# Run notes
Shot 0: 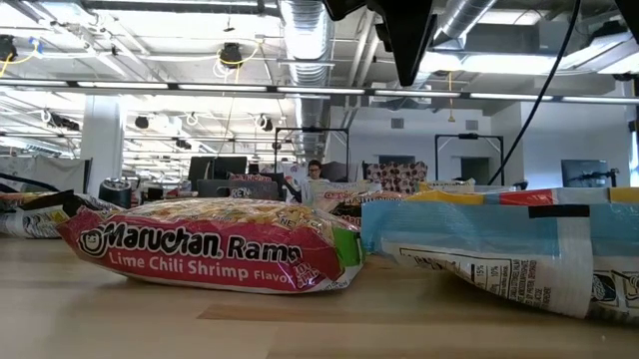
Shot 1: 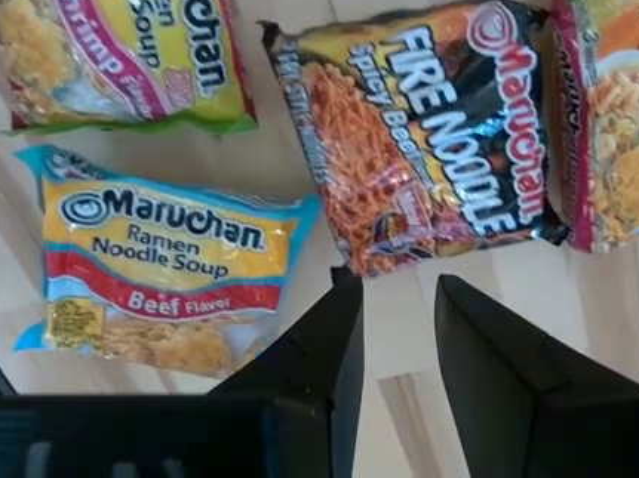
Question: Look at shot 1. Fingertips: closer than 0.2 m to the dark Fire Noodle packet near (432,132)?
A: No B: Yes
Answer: B

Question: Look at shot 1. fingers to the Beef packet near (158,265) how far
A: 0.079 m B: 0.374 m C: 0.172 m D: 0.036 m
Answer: C

